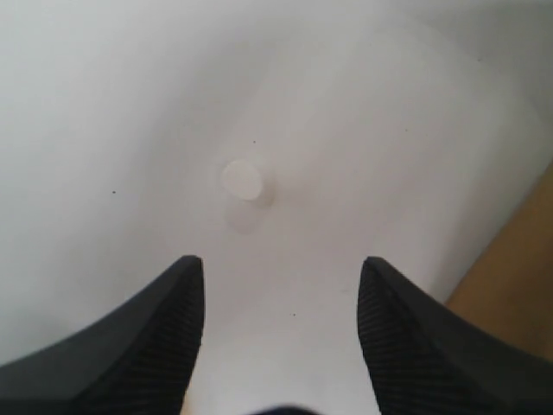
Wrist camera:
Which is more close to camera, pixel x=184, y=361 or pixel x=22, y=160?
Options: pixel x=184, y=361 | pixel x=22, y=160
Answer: pixel x=184, y=361
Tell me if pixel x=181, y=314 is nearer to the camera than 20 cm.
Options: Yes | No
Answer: Yes
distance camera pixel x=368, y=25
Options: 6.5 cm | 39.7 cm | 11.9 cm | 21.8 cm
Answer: 21.8 cm
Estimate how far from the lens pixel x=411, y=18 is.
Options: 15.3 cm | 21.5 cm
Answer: 21.5 cm
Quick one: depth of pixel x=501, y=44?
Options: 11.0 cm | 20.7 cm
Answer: 20.7 cm
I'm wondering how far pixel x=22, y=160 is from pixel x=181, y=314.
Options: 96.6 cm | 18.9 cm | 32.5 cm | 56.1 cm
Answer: 18.9 cm
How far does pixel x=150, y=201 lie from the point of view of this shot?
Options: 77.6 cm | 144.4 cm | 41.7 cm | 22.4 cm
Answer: 22.4 cm
